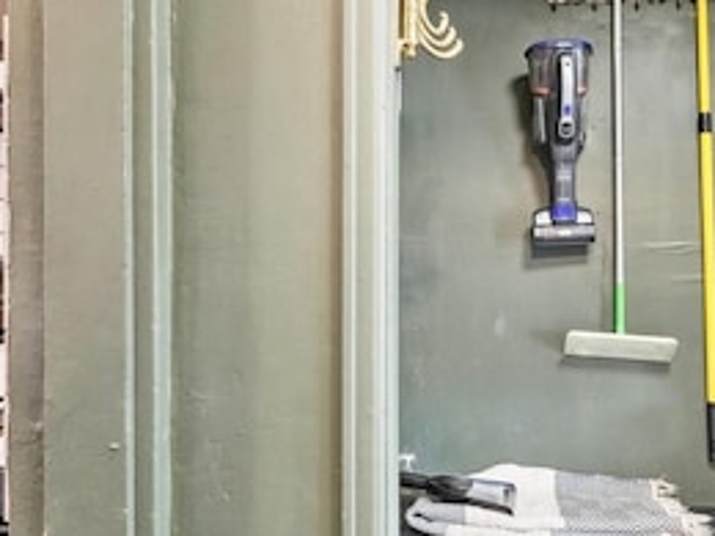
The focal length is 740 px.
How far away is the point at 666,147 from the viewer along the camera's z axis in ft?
5.51

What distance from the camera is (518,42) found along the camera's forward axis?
5.79 feet

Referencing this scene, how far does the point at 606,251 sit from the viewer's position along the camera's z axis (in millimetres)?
1715

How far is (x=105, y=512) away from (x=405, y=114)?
1352 millimetres

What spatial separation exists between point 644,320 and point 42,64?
1.43 m

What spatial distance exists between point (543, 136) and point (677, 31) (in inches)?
16.7

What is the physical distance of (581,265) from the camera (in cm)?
173

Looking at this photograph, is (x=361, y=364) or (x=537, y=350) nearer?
(x=361, y=364)

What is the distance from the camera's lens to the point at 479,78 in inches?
70.5

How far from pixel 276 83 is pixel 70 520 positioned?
0.40 m

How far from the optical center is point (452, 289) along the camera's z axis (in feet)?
5.97

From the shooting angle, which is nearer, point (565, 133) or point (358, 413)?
point (358, 413)

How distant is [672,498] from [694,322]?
1.36 ft

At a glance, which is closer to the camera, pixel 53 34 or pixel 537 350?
pixel 53 34

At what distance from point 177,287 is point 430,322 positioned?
1.23m

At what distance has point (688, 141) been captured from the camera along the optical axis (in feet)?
5.47

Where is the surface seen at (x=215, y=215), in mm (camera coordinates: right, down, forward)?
(-110, -44, 650)

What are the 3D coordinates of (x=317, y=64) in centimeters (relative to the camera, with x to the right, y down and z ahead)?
(-3, -17, 63)

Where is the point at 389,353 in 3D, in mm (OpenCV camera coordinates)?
(35, 76, 666)

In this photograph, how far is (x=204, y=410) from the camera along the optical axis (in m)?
0.66

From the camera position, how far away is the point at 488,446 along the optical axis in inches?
70.9
